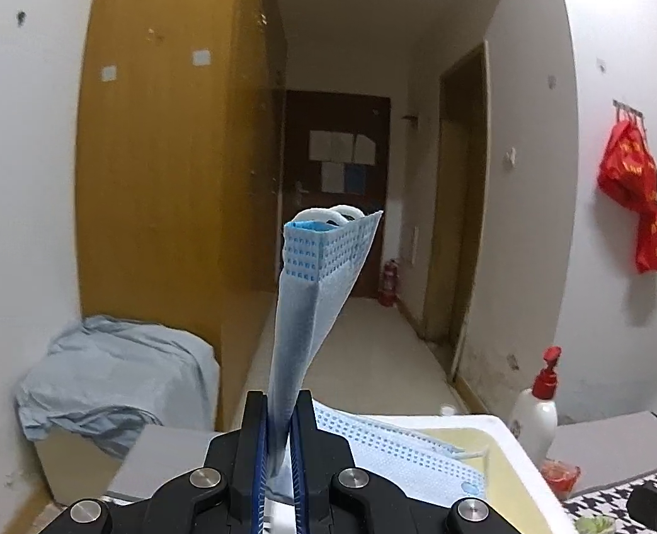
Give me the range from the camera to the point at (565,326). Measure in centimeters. 131.5 centimeters
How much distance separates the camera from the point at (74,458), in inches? 34.4 inches
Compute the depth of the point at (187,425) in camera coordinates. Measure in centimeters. 109.1 centimeters
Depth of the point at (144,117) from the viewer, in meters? 1.195 meters
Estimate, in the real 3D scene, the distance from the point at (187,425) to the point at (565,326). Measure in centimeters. 143.3 centimeters
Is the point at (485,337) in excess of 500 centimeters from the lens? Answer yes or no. No
